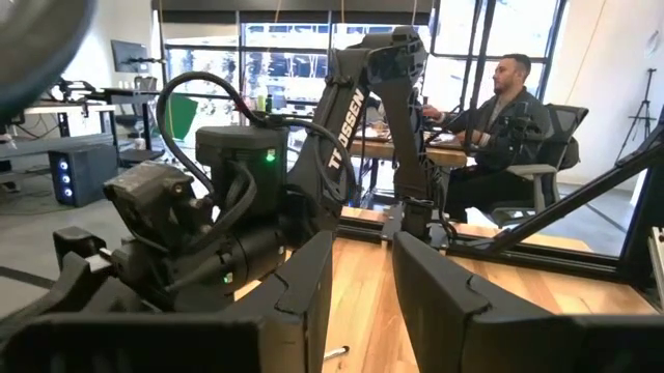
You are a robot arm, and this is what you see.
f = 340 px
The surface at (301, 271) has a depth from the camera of 0.08 m.
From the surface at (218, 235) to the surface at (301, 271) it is 0.17 m.
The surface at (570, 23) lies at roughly 3.26 m from the camera.
